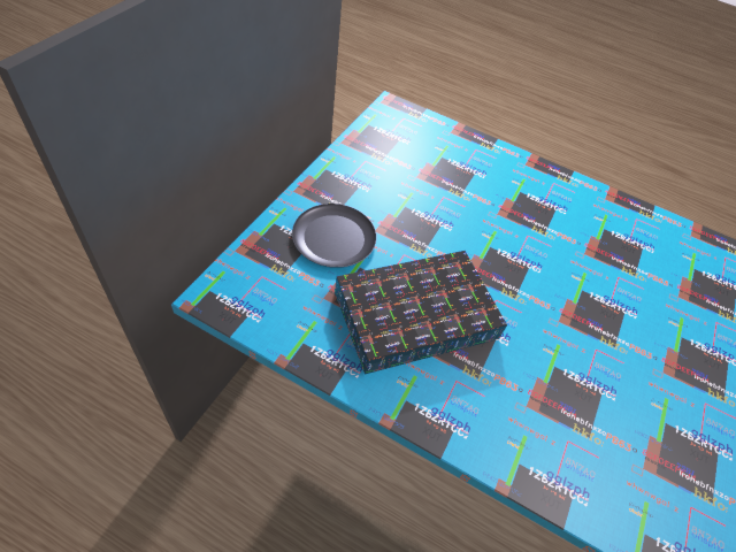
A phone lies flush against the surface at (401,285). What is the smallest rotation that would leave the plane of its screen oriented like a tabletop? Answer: 0 deg
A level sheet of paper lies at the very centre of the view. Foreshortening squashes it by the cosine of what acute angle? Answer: 38 deg
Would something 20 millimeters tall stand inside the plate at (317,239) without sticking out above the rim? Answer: no
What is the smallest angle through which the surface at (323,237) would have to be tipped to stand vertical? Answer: 90 deg
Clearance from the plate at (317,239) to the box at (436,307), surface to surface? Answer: 42 millimeters
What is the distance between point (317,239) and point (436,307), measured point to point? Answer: 272 millimeters
